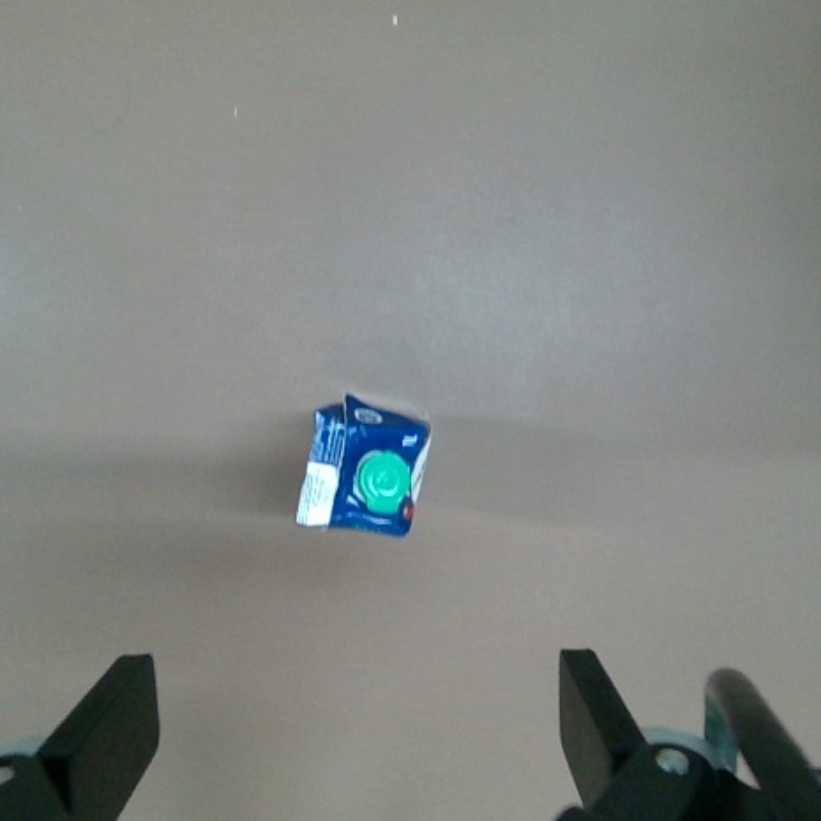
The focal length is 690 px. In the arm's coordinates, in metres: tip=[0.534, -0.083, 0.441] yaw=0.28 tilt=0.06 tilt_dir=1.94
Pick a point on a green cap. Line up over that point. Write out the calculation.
Green cap: at (382, 474)
Going straight down, the gripper lands at: (386, 476)
Offset right in the image ~ -0.004 m
Offset up in the image ~ 0.002 m
Image right, in the arm's axes = (cos(yaw), sin(yaw)) = (cos(0.28), sin(0.28)) = (0.961, 0.276)
Image up, in the arm's axes = (-sin(yaw), cos(yaw)) = (-0.276, 0.961)
Move = offset right * image right + offset up * image up = -0.004 * (0.961, 0.276) + 0.002 * (-0.276, 0.961) = (-0.004, 0.001) m
Target = tip + move = (0.534, -0.083) + (-0.004, 0.001) = (0.530, -0.082) m
Distance to move = sqrt((-0.004)**2 + 0.001**2) = 0.004 m
Lined up before the move (within 0.02 m)? 0.004 < 0.02, so yes
